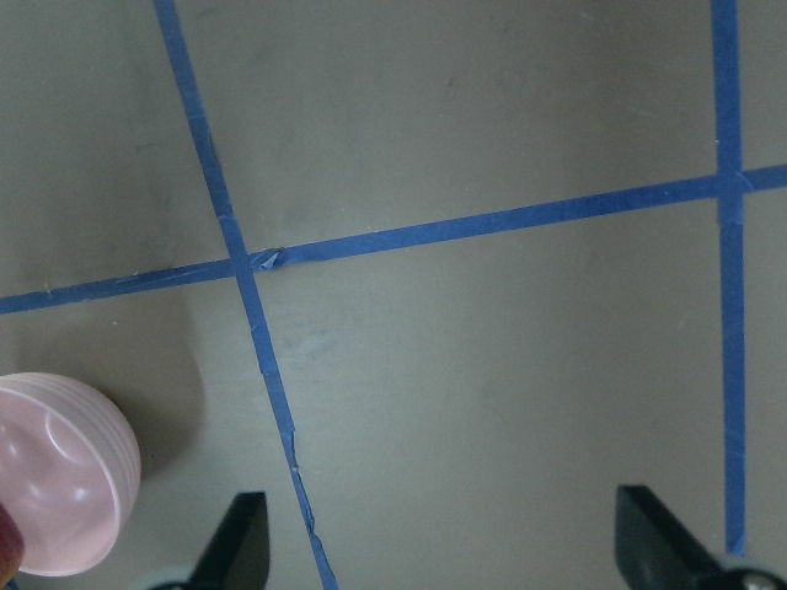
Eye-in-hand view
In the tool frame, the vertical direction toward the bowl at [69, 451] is down.
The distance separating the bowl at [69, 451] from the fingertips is 29.1 cm.
